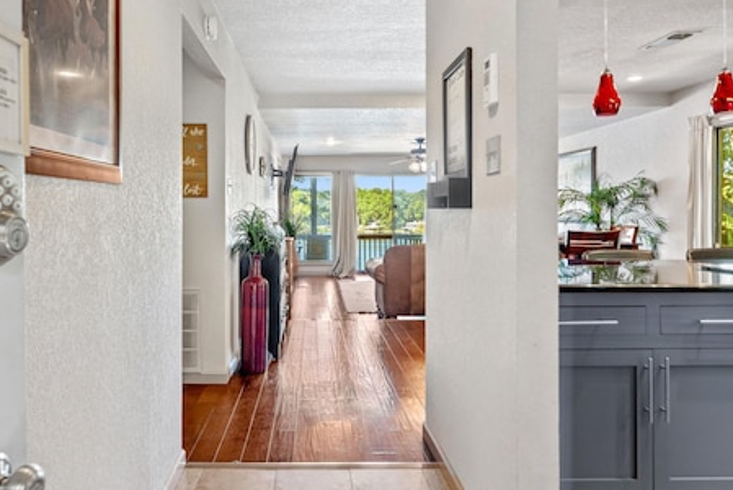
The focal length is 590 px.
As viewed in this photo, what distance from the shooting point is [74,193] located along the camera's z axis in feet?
4.86

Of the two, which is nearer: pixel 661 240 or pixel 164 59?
pixel 164 59

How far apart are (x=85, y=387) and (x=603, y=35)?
437cm

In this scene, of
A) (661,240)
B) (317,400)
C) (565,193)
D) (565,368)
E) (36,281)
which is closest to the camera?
(36,281)

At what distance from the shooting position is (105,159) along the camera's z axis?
1689 millimetres

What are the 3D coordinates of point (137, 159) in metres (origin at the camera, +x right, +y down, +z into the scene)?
(-0.80, -0.30, 2.05)

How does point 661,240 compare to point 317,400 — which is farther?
point 661,240

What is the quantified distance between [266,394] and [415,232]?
29.0 ft

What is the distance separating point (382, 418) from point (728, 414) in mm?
1707

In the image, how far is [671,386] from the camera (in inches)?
93.7

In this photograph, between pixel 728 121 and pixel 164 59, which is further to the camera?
pixel 728 121

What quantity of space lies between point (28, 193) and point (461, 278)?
5.26 feet

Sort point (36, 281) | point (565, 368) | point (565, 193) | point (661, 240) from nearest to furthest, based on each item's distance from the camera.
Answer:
1. point (36, 281)
2. point (565, 368)
3. point (661, 240)
4. point (565, 193)

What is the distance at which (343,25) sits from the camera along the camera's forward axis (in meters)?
3.95

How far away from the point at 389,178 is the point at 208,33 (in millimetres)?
9031

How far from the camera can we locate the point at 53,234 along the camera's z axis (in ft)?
4.46

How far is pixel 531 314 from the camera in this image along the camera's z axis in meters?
1.70

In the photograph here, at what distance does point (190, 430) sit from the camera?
127 inches

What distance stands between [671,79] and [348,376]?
463 cm

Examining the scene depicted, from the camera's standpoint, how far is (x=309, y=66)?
16.7 feet

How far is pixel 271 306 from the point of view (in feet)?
15.1

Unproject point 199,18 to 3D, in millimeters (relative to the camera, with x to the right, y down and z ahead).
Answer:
(-890, -1209, 3089)

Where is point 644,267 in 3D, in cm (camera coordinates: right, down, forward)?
(149, 12, 322)
